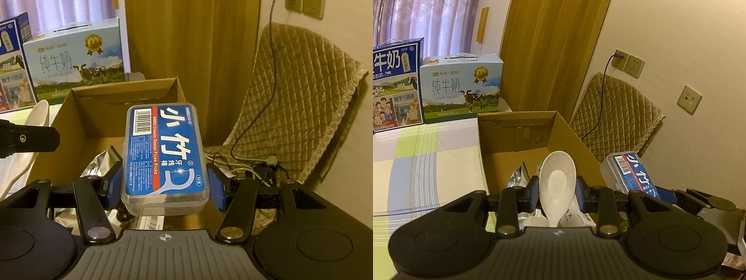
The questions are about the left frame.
From this photo, how wide is the floss case @ <166, 155> in millimeters? No need to be exact. Answer: 48
Report the depth value at the floss case @ <166, 155>. Answer in millimeters. No need to be exact. Answer: 133
